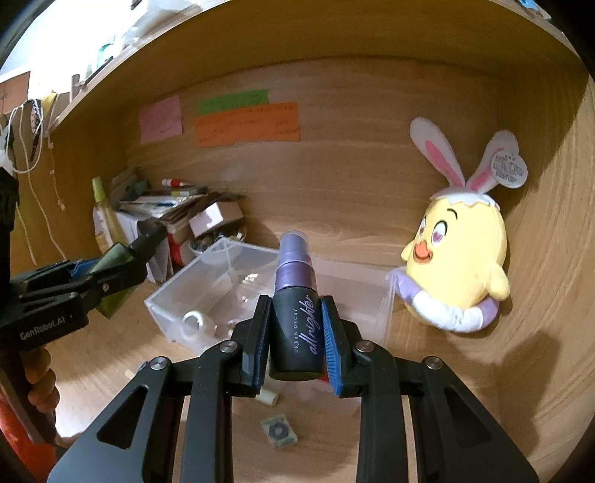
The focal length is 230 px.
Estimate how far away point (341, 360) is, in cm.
7.2
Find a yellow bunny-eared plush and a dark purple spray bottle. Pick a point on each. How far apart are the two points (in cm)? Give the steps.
Yellow bunny-eared plush: pixel (455, 255), depth: about 19.9 cm
Dark purple spray bottle: pixel (296, 331), depth: about 9.6 cm
Gap in the image plane: about 17.2 cm
Depth gap = 19.9 - 9.6 = 10.3 cm
Total distance = sqrt(gap in the image plane^2 + depth gap^2) = sqrt(17.2^2 + 10.3^2) = 20.0 cm
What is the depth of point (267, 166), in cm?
37.0
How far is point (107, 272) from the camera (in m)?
0.12
